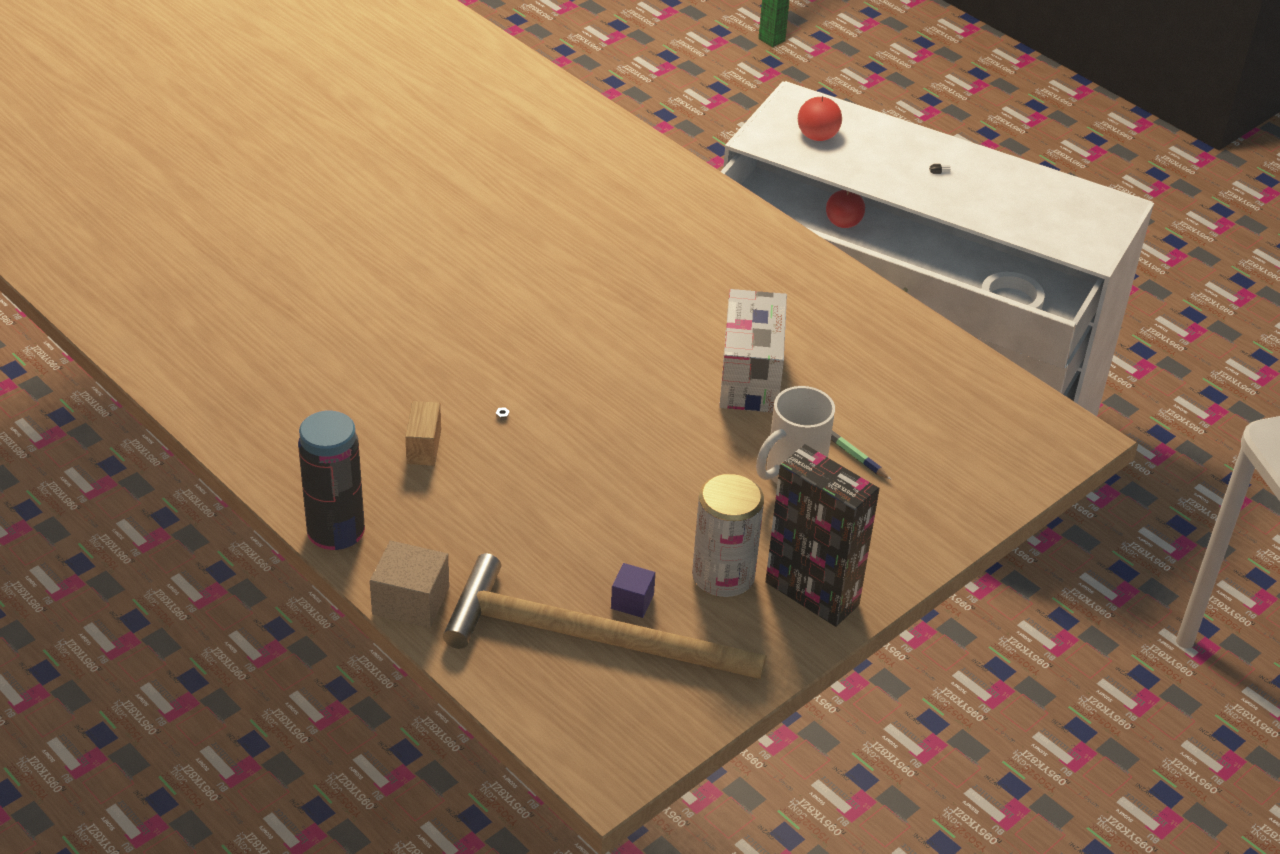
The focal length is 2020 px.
(1) Estimate the real-world distance between the can at x=727, y=535 and the spot at pixel x=719, y=477.
(A) 20 centimeters (B) 6 centimeters (C) 11 centimeters
Solution: B
(2) Compute the depth of the cube at x=633, y=590 in camera coordinates.
(A) 111 centimeters (B) 206 centimeters (C) 383 centimeters
Solution: B
(3) Distance from camera to the block at x=423, y=433: does it exceed 100 centimeters?
(A) No (B) Yes
Solution: B
(4) please estimate depth for the spot at pixel x=859, y=518
(A) 638 centimeters (B) 198 centimeters (C) 1145 centimeters (D) 356 centimeters
Solution: B
(5) How far is the spot at pixel x=283, y=562 from where the picture was taken?
(A) 329 centimeters (B) 599 centimeters
Solution: A
(6) What's the z-distance of the spot at pixel x=244, y=393 from the camera?
(A) 230 centimeters (B) 143 centimeters (C) 89 centimeters (D) 56 centimeters
Solution: A
(7) Could you estimate how far the pencil at x=858, y=455 is from the camera?
(A) 53 centimeters (B) 26 centimeters (C) 226 centimeters (D) 109 centimeters
Solution: C
(8) Find the distance between the can at x=727, y=535 and the camera.
(A) 203 centimeters (B) 96 centimeters (C) 46 centimeters (D) 22 centimeters
Solution: A
